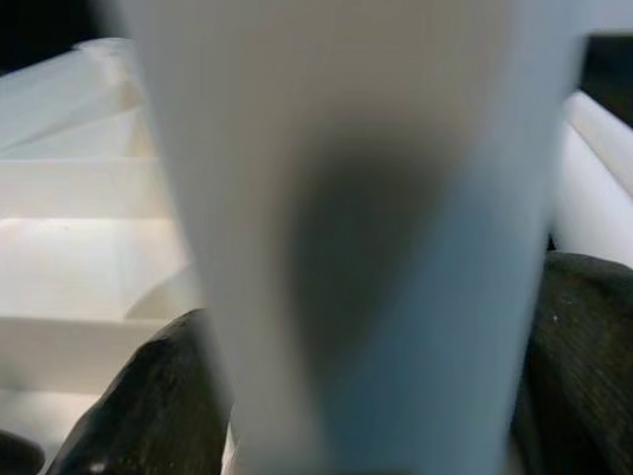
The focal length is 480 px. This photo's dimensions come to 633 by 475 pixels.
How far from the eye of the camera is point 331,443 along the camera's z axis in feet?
0.202

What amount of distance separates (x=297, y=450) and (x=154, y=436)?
0.019 m

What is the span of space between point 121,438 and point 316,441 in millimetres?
24

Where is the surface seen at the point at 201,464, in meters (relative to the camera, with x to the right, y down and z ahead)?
(-0.018, 0.035, 0.074)

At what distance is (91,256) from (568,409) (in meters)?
0.234

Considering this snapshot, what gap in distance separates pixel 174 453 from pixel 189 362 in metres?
0.014

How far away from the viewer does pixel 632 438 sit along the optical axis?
5.6 centimetres

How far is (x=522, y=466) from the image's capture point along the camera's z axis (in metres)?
0.069

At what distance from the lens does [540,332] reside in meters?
0.068

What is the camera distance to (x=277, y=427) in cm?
6.5

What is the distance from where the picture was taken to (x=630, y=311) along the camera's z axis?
61 millimetres

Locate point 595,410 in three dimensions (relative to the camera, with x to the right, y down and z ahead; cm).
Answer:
(3.6, 2.3, 6.1)

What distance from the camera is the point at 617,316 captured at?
0.061 meters

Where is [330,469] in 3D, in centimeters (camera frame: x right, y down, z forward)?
(0.2, 3.1, 6.4)

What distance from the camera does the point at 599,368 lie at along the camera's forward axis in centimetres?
6.1

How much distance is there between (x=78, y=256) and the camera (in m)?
0.245
